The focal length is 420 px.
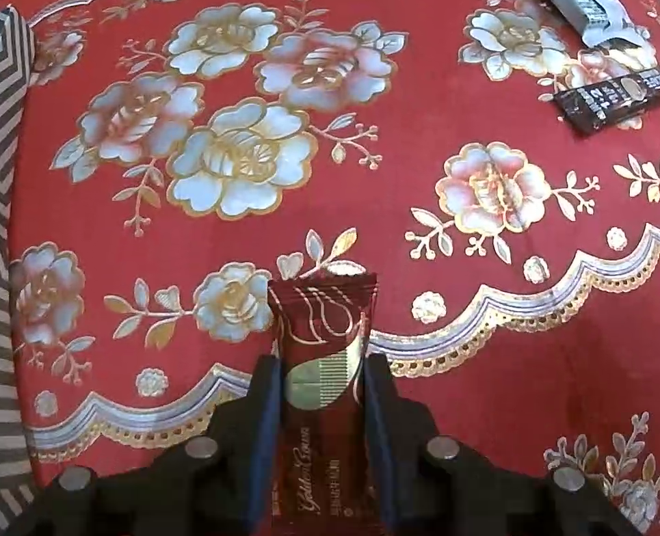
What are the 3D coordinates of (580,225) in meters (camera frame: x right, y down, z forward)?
(0.108, -0.018, 0.158)

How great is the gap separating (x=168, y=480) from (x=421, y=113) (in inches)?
6.52

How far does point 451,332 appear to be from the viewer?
5.72 inches

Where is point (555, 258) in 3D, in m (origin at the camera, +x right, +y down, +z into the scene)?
(0.092, -0.003, 0.154)

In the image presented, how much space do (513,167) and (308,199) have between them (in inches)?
3.51

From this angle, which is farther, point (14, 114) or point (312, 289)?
point (14, 114)

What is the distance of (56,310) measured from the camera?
14.3 cm

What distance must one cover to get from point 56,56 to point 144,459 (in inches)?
8.69

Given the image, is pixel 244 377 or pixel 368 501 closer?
pixel 368 501

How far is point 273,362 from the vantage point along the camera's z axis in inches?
4.49

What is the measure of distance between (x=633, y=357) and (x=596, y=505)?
4.60 inches

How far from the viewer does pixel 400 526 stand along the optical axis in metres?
0.066

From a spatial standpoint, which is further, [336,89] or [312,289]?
[336,89]

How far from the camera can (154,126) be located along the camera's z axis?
16.8 cm

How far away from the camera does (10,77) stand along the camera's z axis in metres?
0.155

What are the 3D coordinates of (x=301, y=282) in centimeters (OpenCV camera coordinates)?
(-0.9, 0.4, 12.9)

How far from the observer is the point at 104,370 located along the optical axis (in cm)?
13.8

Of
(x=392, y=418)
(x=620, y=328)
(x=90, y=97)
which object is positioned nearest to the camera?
(x=392, y=418)

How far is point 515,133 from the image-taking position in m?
0.170

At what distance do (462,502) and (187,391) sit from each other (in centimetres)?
10.4

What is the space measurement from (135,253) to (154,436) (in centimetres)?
7.0

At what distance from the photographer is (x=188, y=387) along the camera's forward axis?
0.452 feet

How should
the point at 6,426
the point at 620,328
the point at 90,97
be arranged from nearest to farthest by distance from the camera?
the point at 6,426, the point at 620,328, the point at 90,97
